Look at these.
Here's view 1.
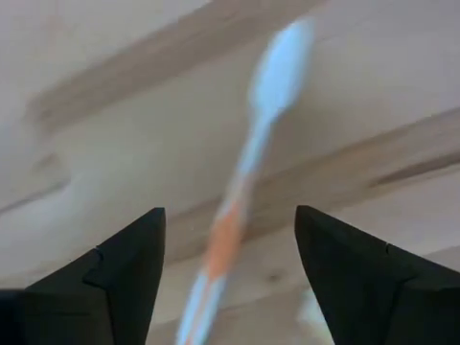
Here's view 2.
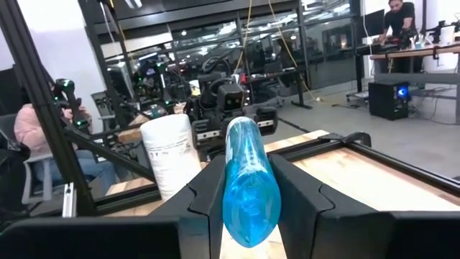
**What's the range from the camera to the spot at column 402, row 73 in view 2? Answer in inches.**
130.3 in

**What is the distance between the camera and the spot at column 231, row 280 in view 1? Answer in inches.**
6.0 in

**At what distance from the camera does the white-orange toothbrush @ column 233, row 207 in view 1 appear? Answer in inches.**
5.6 in

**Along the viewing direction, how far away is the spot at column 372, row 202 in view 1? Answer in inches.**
5.4 in

